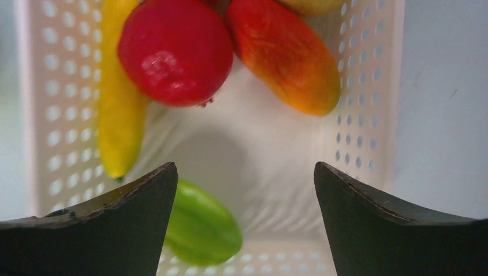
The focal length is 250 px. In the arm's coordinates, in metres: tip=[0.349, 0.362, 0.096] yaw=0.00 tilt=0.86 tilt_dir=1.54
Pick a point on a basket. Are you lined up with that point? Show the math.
Basket: at (244, 146)
Going straight down, the gripper lands at: (241, 156)
Offset right in the image ≈ 0.003 m
Offset up in the image ≈ 0.008 m
Image right, in the arm's axes = (cos(yaw), sin(yaw)) = (cos(0.00), sin(0.00)) = (1.000, 0.000)
Image up, in the arm's axes = (-sin(yaw), cos(yaw)) = (0.000, 1.000)
Move = offset right × image right + offset up × image up = 0.003 × (1.000, 0.000) + 0.008 × (0.000, 1.000) = (0.003, 0.008) m
Goal = tip + move = (0.349, 0.362) + (0.003, 0.008) = (0.352, 0.370) m
Distance to move = √(0.003² + 0.008²) = 0.009 m
Lined up (within 0.02 m)? 0.009 < 0.02, so yes
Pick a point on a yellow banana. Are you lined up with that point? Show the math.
Yellow banana: at (122, 102)
Going straight down, the gripper lands at: (241, 156)
Offset right in the image ≈ -0.085 m
Offset up in the image ≈ 0.042 m
Image right, in the arm's axes = (cos(yaw), sin(yaw)) = (cos(0.00), sin(0.00)) = (1.000, 0.000)
Image up, in the arm's axes = (-sin(yaw), cos(yaw)) = (0.000, 1.000)
Move = offset right × image right + offset up × image up = -0.085 × (1.000, 0.000) + 0.042 × (0.000, 1.000) = (-0.085, 0.042) m
Goal = tip + move = (0.349, 0.362) + (-0.085, 0.042) = (0.264, 0.404) m
Distance to move = √((-0.085)² + 0.042²) = 0.095 m
Lined up (within 0.02 m)? 0.095 ≥ 0.02, so no
